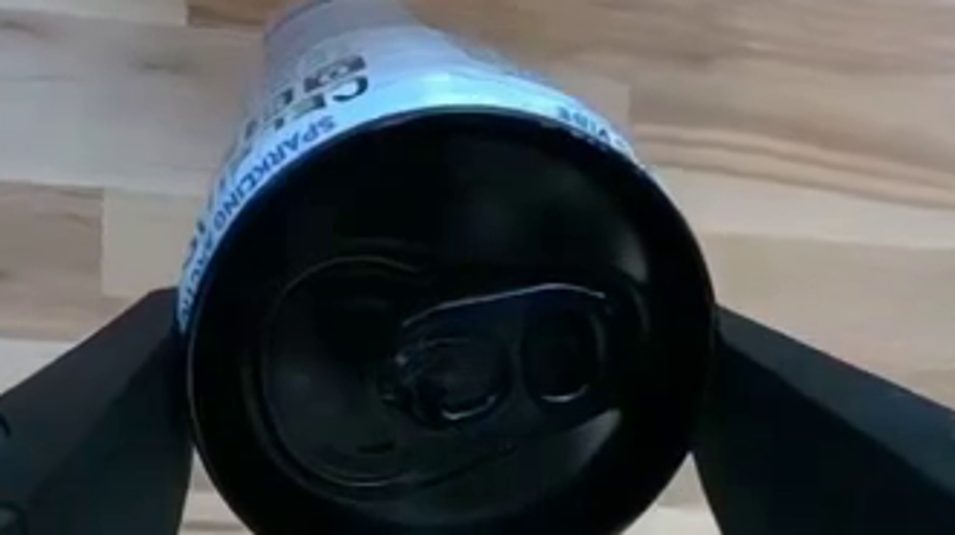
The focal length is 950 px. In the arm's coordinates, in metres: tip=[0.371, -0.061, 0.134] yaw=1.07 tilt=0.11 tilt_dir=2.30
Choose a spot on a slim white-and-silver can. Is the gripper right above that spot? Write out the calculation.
Slim white-and-silver can: pixel (441, 336)
Going straight down, the gripper lands at: (471, 337)
Offset right in the picture ≈ -0.005 m
Offset up in the picture ≈ 0.007 m
Picture right, in the arm's axes = (cos(yaw), sin(yaw)) = (cos(1.07), sin(1.07)) = (0.480, 0.877)
Picture up, in the arm's axes = (-sin(yaw), cos(yaw)) = (-0.877, 0.480)
Move = offset right × picture right + offset up × picture up = -0.005 × (0.480, 0.877) + 0.007 × (-0.877, 0.480) = (-0.009, -0.001) m
Goal = tip + move = (0.371, -0.061) + (-0.009, -0.001) = (0.362, -0.062) m
Distance to move = √((-0.009)² + (-0.001)²) = 0.009 m
Lined up (within 0.02 m)? 0.009 < 0.02, so yes
